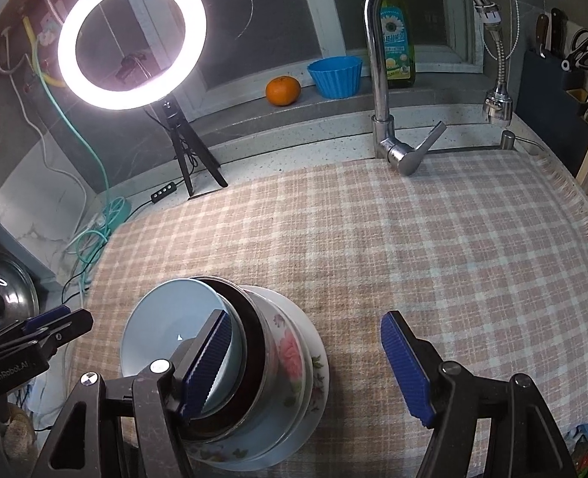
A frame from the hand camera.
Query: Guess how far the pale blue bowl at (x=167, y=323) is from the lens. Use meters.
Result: 0.194 metres
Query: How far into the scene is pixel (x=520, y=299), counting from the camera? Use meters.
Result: 0.214 metres
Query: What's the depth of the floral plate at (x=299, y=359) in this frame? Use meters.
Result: 0.203 metres
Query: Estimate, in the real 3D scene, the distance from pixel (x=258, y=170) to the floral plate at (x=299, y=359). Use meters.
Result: 0.409 metres
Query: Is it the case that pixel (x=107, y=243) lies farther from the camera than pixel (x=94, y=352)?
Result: yes
